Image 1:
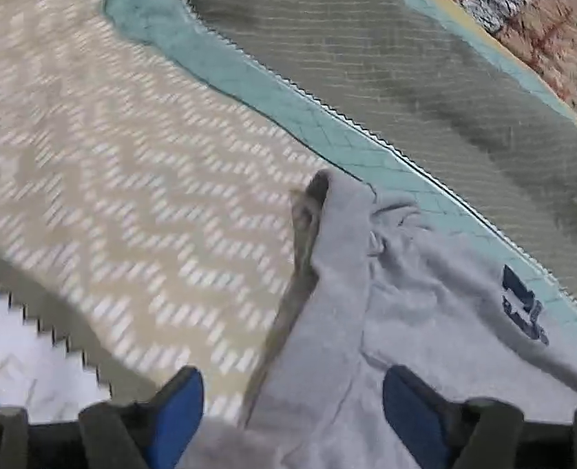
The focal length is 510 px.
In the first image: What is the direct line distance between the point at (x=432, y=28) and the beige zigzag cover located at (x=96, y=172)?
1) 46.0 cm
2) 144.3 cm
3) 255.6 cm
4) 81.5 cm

1) 46.0 cm

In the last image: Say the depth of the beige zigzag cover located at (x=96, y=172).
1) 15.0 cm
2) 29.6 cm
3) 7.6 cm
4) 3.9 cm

2) 29.6 cm

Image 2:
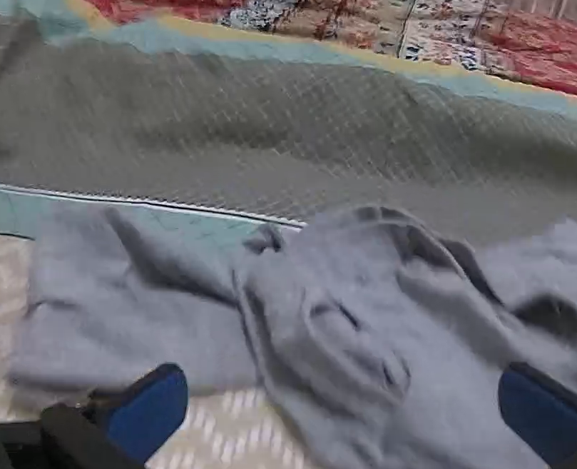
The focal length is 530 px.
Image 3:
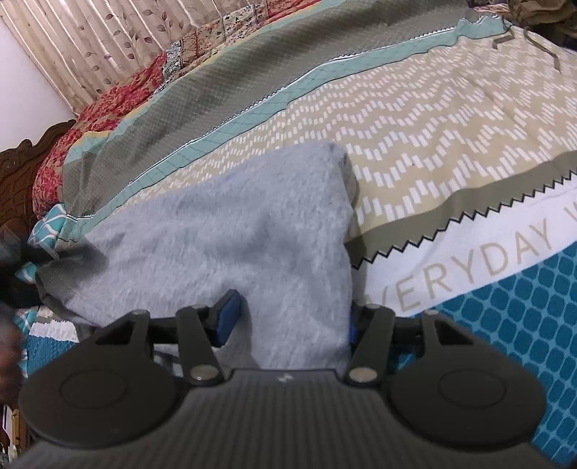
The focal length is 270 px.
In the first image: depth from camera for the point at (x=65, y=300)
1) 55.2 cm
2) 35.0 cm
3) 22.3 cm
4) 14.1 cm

3) 22.3 cm

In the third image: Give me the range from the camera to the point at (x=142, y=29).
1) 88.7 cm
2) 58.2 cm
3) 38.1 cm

1) 88.7 cm

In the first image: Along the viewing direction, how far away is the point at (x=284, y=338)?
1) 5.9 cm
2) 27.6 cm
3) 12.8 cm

2) 27.6 cm

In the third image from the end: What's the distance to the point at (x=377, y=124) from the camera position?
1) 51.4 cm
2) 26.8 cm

1) 51.4 cm

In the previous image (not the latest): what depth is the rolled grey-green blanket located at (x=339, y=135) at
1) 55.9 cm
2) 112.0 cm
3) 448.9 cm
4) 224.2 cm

1) 55.9 cm

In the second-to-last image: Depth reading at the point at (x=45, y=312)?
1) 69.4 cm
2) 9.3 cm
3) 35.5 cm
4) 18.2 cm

3) 35.5 cm

